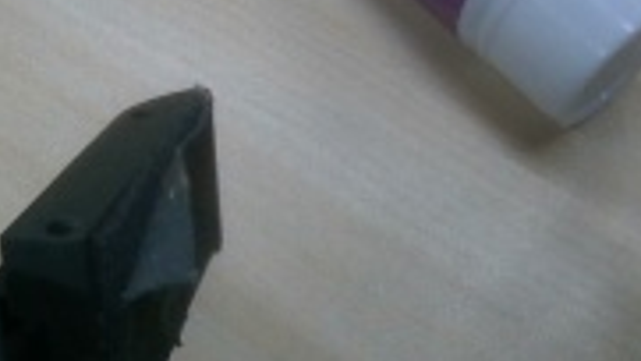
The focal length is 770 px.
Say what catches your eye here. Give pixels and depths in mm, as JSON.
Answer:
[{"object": "toothpaste cap", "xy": [579, 26], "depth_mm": 110}]

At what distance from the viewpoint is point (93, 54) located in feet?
0.485

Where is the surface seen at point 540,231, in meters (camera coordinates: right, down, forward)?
(0.037, 0.009, 0.128)

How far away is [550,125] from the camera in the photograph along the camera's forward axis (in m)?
0.134

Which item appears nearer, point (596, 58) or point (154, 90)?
point (596, 58)

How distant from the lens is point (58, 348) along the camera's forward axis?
69 millimetres

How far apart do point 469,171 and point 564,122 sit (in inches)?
0.75

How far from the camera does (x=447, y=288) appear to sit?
4.98 inches

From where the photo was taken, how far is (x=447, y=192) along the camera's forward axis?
132 mm

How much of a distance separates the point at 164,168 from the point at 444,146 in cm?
6.7

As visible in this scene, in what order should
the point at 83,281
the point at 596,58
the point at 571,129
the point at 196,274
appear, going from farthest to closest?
1. the point at 571,129
2. the point at 596,58
3. the point at 196,274
4. the point at 83,281

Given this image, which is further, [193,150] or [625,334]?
[625,334]

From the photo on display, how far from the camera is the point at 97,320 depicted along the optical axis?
0.067m

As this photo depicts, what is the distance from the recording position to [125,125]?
85 millimetres

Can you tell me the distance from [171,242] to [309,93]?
65 millimetres

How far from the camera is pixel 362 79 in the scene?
14.1 centimetres

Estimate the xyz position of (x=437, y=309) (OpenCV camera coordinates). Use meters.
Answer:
(0.019, 0.020, 0.125)

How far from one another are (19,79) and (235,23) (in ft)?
0.134
